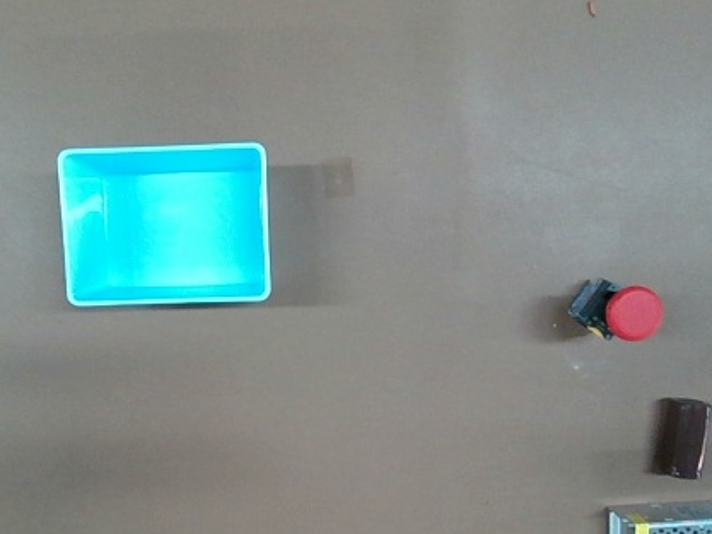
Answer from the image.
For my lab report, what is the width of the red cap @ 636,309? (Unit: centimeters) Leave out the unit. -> 3.9
